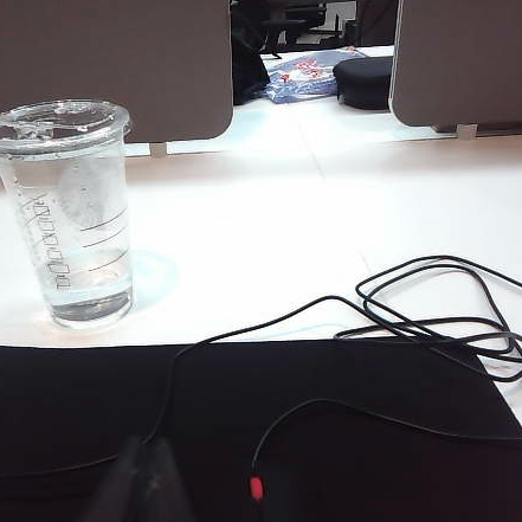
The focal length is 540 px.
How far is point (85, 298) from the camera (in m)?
0.39
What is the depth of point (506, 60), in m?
0.66
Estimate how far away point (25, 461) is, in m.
0.28
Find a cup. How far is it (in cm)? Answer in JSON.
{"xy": [56, 148], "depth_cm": 31.7}
